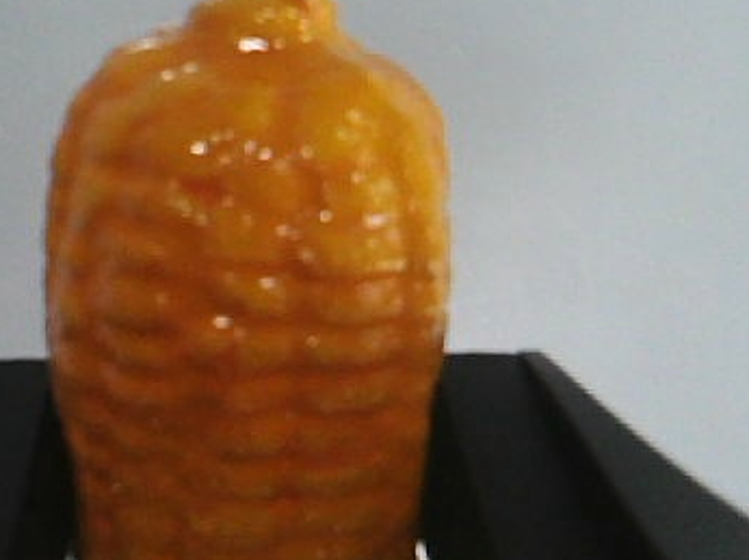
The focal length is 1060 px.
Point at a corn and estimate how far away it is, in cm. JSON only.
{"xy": [250, 238], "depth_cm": 9.3}
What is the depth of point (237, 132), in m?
0.094
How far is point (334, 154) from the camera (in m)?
0.096
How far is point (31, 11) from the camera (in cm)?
18.5
